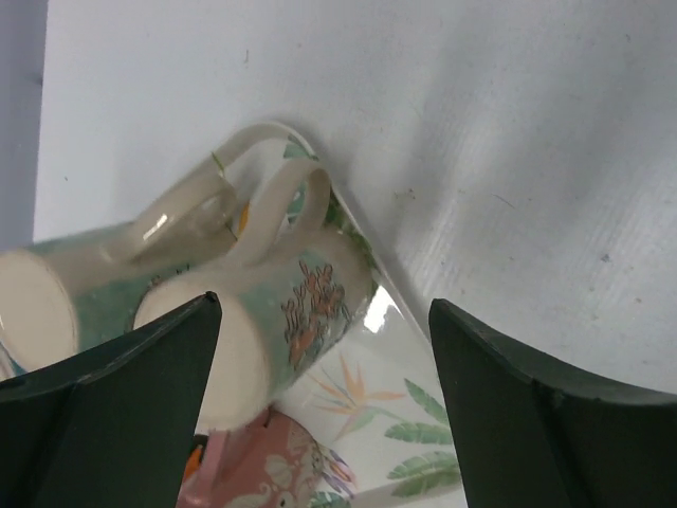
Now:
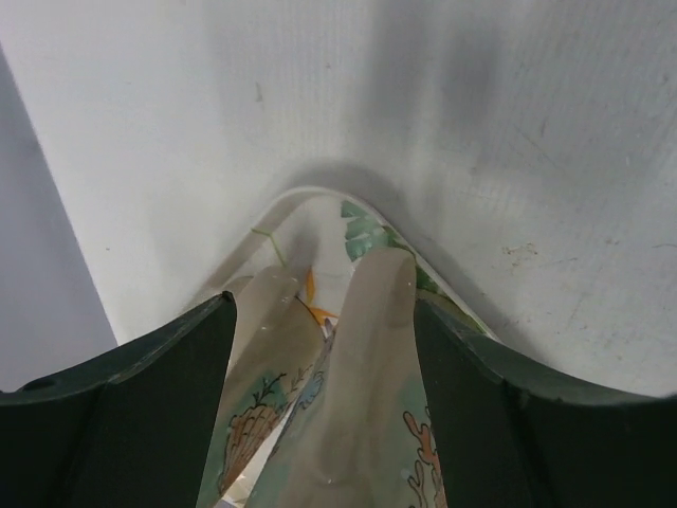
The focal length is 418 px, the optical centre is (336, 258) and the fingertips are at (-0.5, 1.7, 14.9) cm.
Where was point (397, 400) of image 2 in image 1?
[296, 254]
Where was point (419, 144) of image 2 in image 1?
[348, 108]
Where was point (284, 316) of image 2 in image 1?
[214, 234]
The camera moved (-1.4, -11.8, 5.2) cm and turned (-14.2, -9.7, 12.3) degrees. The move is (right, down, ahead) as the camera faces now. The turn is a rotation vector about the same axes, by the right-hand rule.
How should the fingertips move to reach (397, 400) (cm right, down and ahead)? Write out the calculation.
Match in image 1: (296, 254)
Lens distortion: small
Corrected for the turn = (296, 254) rotated by (14.2, 9.7, -12.3) degrees = (355, 150)
Disparity in y = 150 − 400 = -250 px
Pixels from centre = 150 − 258 = -108 px
Depth = (focal length × move down − pixels from centre × move ahead) / disparity = (418 × (-11.8) − (-108) × 5.2) / (-250) = (-4932.4 − (-561.6)) / (-250) = -4370.8 / (-250) = 17.5 cm
Right of the camera = (x − centre x) × depth / focal length = (397 − 336) × 17.5 / 418 = 2.6 cm
Down from the camera = (y − centre y) × depth / focal length = (400 − 258) × 17.5 / 418 = 5.9 cm
Offset = (right, down, depth) − fingertips = (2.6, 5.9, 17.5) − (-0.5, 1.7, 14.9) = (3.1, 4.2, 2.6) cm
Between the fingers? no
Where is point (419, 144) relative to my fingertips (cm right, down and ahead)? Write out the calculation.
Match in image 1: (348, 108)
Lens distortion: small
Corrected for the turn = (348, 108) rotated by (14.2, 9.7, -12.3) degrees = (376, -33)
Disparity in y = -33 − 144 = -177 px
Pixels from centre = -33 − 258 = -291 px
Depth = (focal length × move down − pixels from centre × move ahead) / disparity = (418 × (-11.8) − (-291) × 5.2) / (-177) = (-4932.4 − (-1513.2)) / (-177) = -3419.2 / (-177) = 19.3 cm
Right of the camera = (x − centre x) × depth / focal length = (419 − 336) × 19.3 / 418 = 3.8 cm
Down from the camera = (y − centre y) × depth / focal length = (144 − 258) × 19.3 / 418 = -5.3 cm
Offset = (right, down, depth) − fingertips = (3.8, -5.3, 19.3) − (-0.5, 1.7, 14.9) = (4.3, -7.0, 4.4) cm
Between the fingers? no
